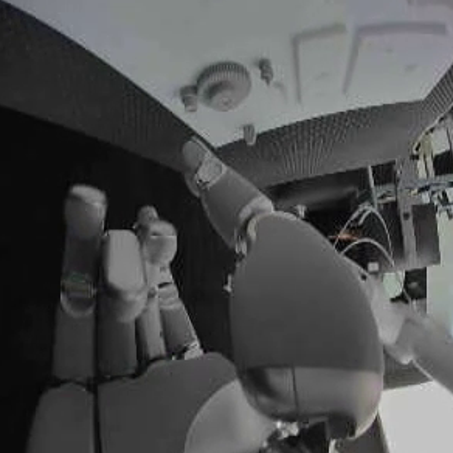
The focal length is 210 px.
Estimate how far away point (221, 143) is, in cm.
36.4
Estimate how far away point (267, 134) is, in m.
0.35
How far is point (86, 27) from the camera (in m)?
0.12
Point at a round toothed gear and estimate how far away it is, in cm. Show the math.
Location: (224, 87)
Endpoints: (224, 62), (224, 110)
Span in the image = 110 - 62 = 48 px
True span ≈ 4.5 cm
Depth = focal length * true span / span in the image = 210 * 4.5 / 48 = 19.7 cm
